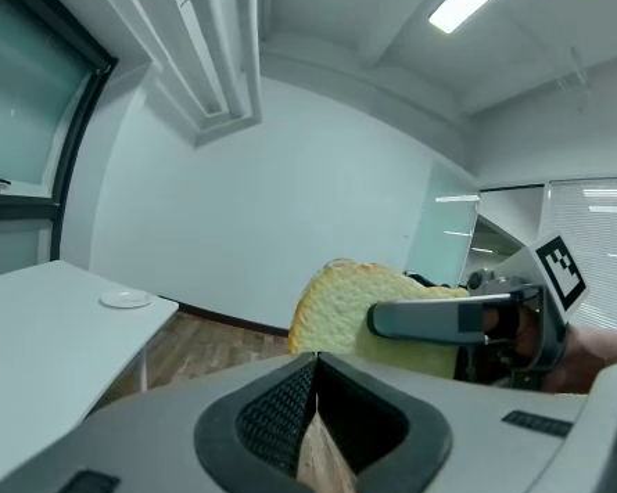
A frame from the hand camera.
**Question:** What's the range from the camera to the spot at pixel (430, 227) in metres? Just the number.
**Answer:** 2.15

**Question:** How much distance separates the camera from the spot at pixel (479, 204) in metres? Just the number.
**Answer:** 2.24

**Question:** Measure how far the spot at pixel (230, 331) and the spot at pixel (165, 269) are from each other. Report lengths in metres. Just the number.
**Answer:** 0.88

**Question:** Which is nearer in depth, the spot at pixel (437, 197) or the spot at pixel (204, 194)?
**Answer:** spot at pixel (204, 194)

